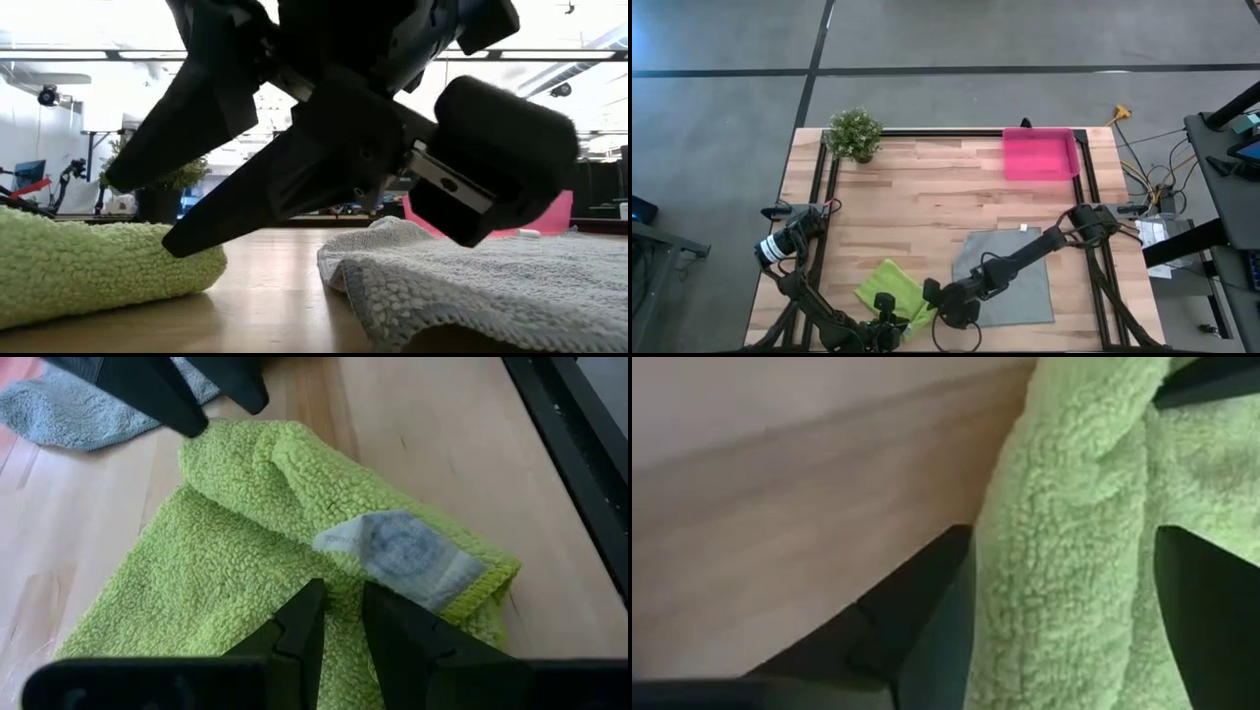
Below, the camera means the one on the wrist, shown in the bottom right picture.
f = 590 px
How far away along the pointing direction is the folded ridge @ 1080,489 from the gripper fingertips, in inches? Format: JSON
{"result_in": 1.2}
